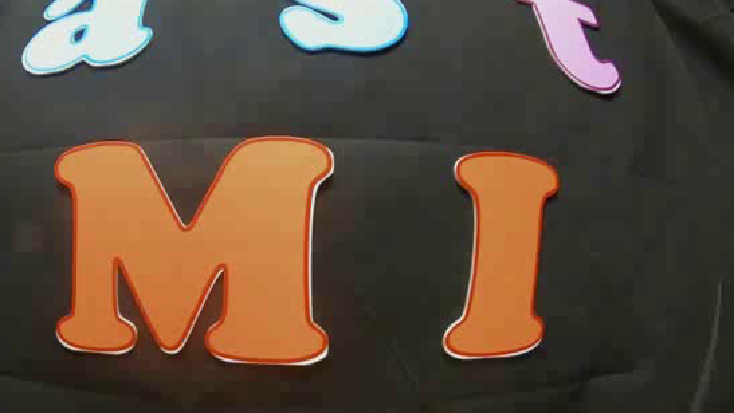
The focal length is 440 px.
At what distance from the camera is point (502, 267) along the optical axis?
579 mm

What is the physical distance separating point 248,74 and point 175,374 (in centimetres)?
48.2

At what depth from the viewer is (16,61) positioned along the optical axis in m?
0.525

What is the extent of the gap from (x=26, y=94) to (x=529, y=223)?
78.2 cm

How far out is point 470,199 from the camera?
0.582 metres

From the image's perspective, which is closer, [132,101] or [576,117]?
[132,101]

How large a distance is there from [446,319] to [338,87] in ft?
1.237

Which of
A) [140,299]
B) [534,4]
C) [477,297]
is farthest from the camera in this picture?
[534,4]

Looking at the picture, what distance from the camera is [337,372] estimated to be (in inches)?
20.99

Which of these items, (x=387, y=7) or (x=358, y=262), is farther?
(x=387, y=7)

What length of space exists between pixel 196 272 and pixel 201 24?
42.4 cm

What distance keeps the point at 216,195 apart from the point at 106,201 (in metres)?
0.154

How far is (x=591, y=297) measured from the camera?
2.022 feet

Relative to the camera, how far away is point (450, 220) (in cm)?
57.3

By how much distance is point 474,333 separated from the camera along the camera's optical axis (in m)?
0.568

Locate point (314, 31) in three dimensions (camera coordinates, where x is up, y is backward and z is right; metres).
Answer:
(0.296, -0.603, -0.057)

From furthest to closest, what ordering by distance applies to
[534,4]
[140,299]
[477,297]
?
[534,4] > [477,297] > [140,299]

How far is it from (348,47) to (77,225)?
0.480m

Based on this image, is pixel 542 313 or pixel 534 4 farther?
pixel 534 4

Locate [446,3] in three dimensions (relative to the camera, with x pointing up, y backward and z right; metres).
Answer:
(0.379, -0.649, 0.157)

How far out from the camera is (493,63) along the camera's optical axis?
2.088 feet

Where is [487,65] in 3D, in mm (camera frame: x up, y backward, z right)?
(248, -634, 201)

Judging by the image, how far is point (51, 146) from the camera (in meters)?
0.506
